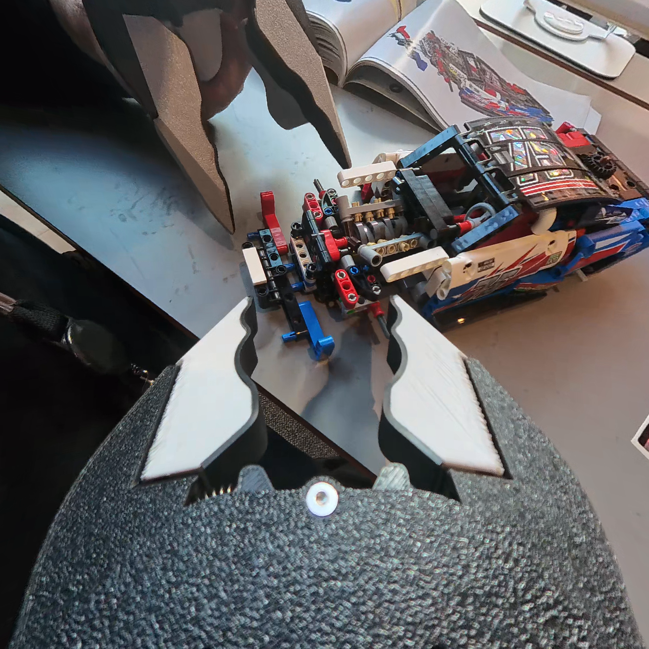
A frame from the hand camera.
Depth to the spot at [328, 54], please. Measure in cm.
Roughly 27.0 cm from the viewpoint.
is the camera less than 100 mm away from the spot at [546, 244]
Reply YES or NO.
NO
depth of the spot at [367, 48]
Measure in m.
The spot at [367, 48] sits about 0.287 m away.
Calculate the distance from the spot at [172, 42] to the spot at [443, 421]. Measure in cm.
roughly 20.7 cm
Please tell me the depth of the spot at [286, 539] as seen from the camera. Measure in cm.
The depth is 4.6 cm.
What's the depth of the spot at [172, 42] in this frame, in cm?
Approximately 13.5 cm.
